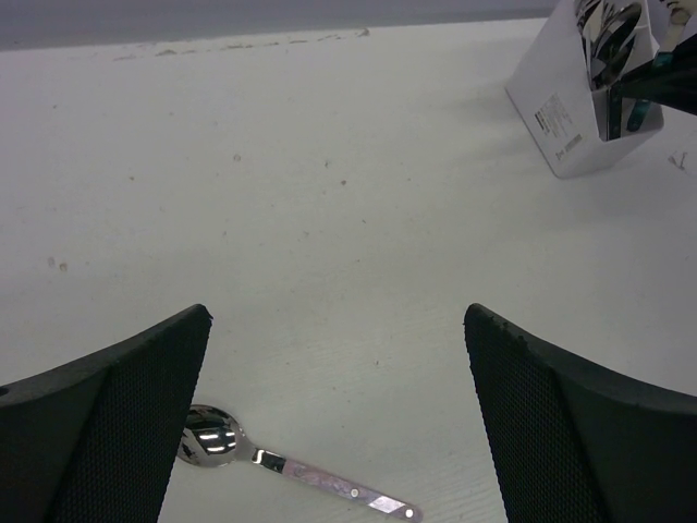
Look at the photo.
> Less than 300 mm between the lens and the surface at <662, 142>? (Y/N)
N
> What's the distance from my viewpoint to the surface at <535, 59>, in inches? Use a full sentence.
The camera sees the surface at <535, 59> at a depth of 18.4 in.
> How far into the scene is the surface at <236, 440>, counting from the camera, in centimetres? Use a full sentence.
From the lens, the surface at <236, 440> is about 32.3 cm away.
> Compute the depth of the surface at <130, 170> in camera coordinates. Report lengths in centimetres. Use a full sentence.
The distance between the lens and the surface at <130, 170> is 39.6 cm.
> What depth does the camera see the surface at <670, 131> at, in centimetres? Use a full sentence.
The distance from the camera to the surface at <670, 131> is 55.7 cm.
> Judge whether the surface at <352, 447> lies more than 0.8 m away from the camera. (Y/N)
N
